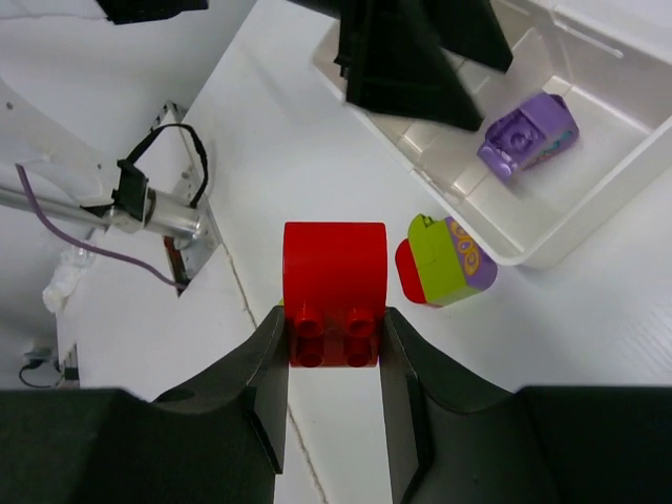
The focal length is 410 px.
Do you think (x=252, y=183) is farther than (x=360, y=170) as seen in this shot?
Yes

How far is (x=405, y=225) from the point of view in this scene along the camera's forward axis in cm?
41.5

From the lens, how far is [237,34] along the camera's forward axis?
0.730 meters

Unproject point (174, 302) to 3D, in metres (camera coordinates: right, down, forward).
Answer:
(-0.272, 0.074, 0.665)

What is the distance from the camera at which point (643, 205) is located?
0.947 feet

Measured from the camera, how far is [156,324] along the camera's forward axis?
69.0 centimetres

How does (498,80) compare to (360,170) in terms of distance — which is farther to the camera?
(360,170)

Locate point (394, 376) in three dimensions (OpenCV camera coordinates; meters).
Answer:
(0.013, 0.031, 0.109)

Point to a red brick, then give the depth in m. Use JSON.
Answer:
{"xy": [334, 273], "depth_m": 0.123}

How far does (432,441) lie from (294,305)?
6.7 centimetres

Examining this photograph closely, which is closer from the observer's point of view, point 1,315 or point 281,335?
point 281,335

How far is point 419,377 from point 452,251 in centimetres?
27.1

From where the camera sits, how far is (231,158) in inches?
25.84

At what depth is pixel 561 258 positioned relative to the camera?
1.019 feet

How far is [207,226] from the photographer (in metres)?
0.644

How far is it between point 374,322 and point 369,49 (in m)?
0.173

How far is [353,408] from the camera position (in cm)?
41.0

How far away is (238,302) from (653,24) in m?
0.510
